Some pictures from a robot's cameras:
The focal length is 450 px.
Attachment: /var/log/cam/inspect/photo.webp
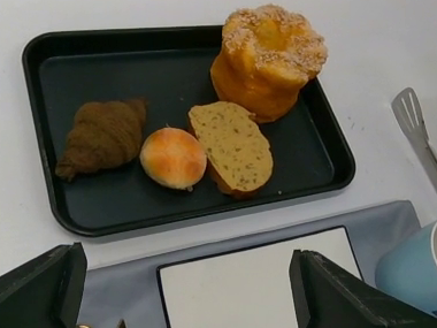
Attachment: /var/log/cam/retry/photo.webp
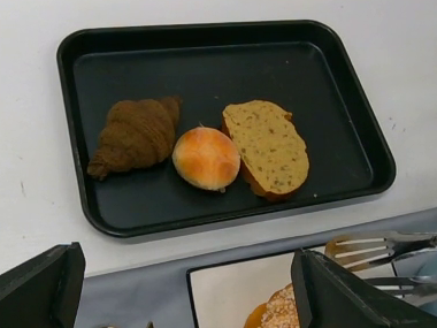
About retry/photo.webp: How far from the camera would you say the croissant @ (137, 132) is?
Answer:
About 42.6 centimetres
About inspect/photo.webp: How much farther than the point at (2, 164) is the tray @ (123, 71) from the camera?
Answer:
About 9.5 centimetres
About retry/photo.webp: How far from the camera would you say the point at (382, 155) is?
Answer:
About 51.8 centimetres
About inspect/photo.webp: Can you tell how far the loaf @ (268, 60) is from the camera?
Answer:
About 49.0 centimetres
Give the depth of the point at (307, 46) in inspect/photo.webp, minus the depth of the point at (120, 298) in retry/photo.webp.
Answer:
13.2 centimetres
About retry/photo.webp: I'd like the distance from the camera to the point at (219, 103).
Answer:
About 51.7 centimetres
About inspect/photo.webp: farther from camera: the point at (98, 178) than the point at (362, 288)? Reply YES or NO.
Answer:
YES
